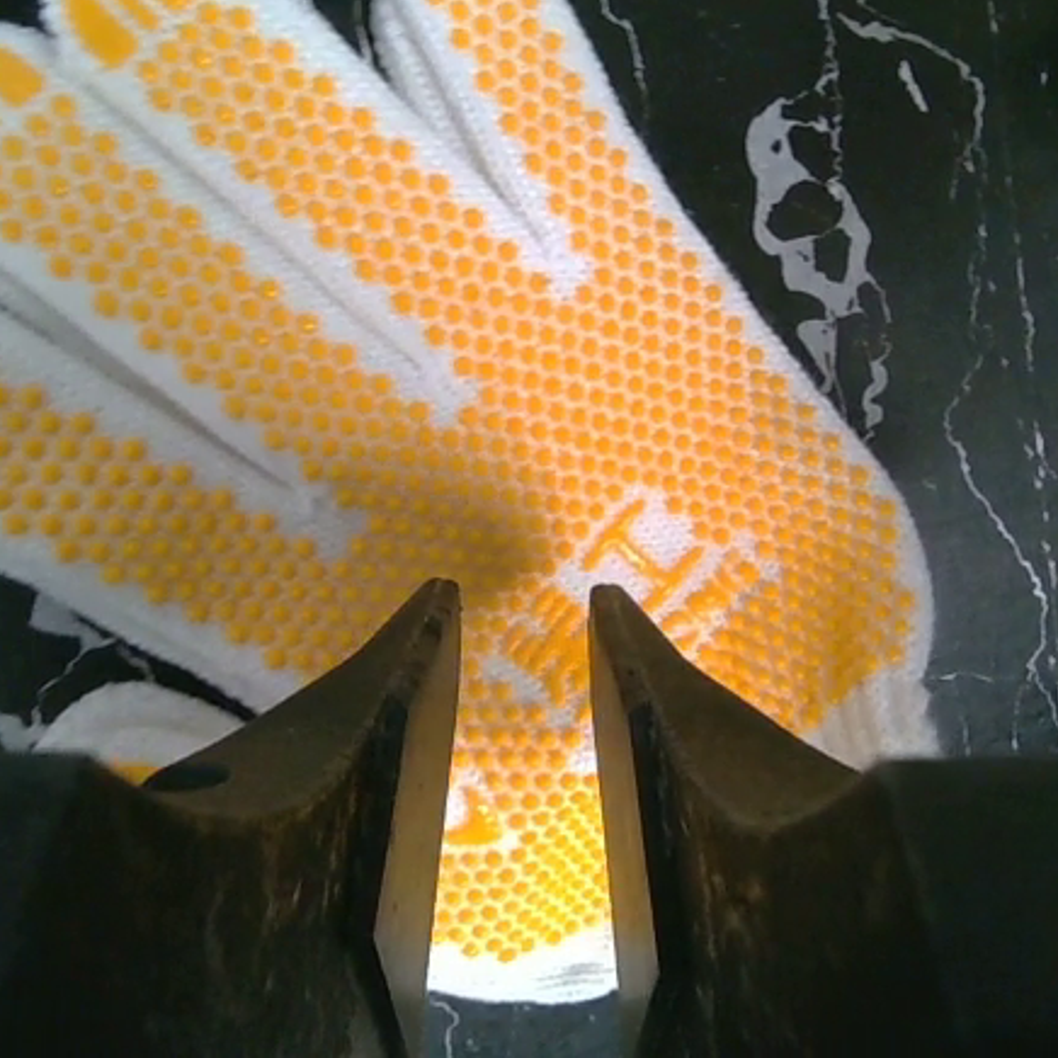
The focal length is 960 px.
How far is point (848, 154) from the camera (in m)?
0.187
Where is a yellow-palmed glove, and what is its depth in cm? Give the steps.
Pixel: (306, 343)
Endpoints: (95, 620), (693, 226)
Apparent size = sqrt((693 - 95)**2 + (620 - 226)**2) = 716 px
Real size ~ 11.5 cm
Distance from the camera = focal length * real size / apparent size = 960 * 11.5 / 716 = 15.4 cm
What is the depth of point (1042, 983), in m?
0.029
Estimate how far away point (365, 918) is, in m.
0.070
